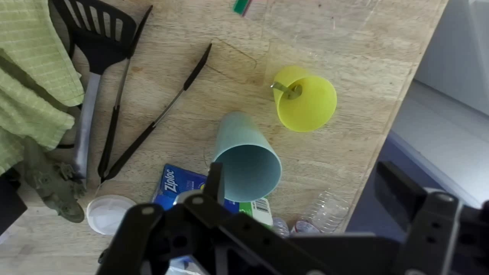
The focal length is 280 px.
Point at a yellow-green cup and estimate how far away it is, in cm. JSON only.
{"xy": [304, 112], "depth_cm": 38.3}
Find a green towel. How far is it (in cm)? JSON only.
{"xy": [41, 88], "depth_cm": 36.6}
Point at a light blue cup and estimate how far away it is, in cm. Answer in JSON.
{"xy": [246, 156], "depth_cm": 41.7}
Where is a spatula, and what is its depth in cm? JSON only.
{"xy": [104, 46], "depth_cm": 36.0}
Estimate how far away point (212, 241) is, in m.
0.098
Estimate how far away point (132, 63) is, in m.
0.382
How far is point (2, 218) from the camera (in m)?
0.406
